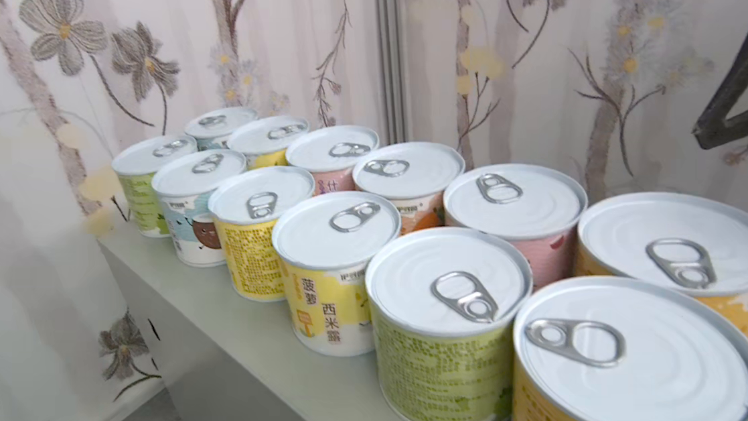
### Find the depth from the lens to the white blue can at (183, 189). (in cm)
The white blue can at (183, 189) sits about 33.3 cm away.

